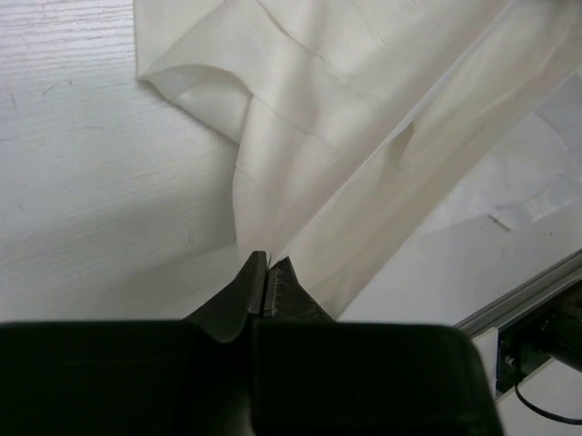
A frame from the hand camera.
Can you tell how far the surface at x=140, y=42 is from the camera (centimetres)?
20.3 centimetres
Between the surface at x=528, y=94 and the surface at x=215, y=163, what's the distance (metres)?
0.297 metres
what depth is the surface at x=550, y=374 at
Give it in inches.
21.7 inches
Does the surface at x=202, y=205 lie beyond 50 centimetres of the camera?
no
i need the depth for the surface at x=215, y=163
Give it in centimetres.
24.0 centimetres
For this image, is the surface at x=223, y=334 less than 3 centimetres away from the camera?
no
